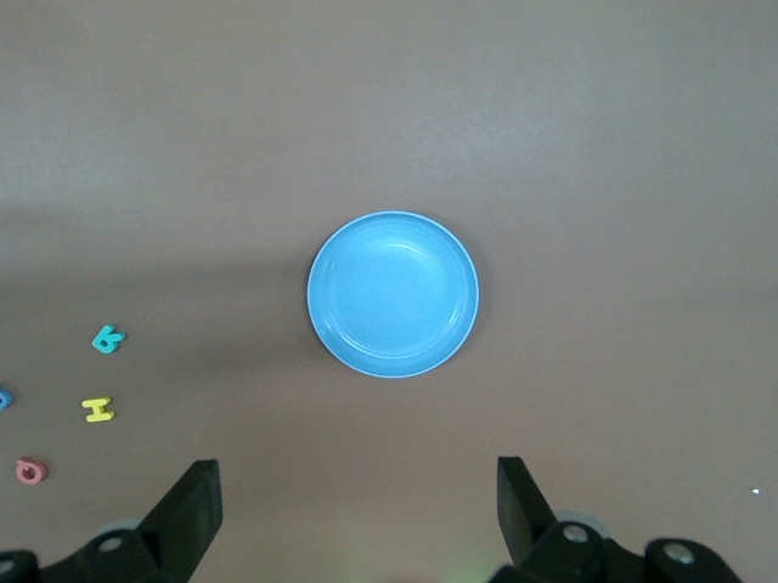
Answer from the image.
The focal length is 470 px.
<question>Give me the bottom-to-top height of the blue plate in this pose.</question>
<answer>1.7 cm</answer>
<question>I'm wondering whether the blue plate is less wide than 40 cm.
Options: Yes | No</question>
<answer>Yes</answer>
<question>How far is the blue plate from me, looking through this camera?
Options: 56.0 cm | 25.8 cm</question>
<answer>56.0 cm</answer>
